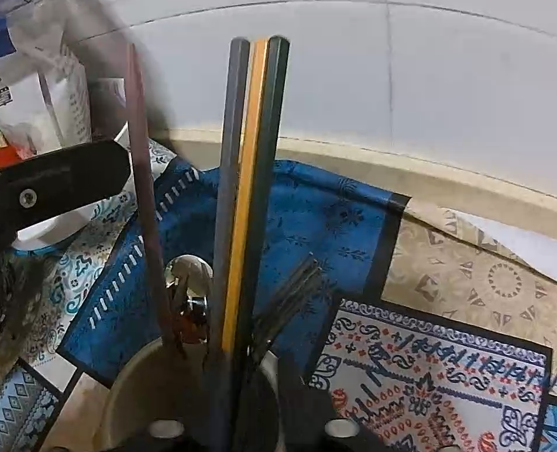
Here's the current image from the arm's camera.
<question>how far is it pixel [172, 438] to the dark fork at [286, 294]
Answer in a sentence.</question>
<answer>Taking depth into account, pixel [172, 438] and the dark fork at [286, 294] are 7.4 cm apart.</answer>
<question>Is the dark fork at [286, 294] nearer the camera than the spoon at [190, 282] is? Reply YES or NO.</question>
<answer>YES.</answer>
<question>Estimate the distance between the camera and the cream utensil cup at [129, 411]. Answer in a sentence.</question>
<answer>The camera is separated from the cream utensil cup at [129, 411] by 14.1 cm.</answer>
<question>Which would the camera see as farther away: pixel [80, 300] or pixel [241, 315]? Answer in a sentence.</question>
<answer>When pixel [80, 300] and pixel [241, 315] are compared by camera distance, the farther is pixel [80, 300].</answer>
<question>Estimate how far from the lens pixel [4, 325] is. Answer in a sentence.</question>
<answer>Seen from the camera, pixel [4, 325] lies at a depth of 26.7 cm.</answer>
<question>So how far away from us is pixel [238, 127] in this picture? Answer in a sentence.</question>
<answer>The distance from the camera to pixel [238, 127] is 12.5 cm.</answer>
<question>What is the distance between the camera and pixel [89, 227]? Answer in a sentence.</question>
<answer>From where the picture was taken, pixel [89, 227] is about 28.3 cm away.</answer>
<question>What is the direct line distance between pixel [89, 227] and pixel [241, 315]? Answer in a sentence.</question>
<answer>Measured in 3D, the distance from pixel [89, 227] to pixel [241, 315] is 21.3 cm.</answer>
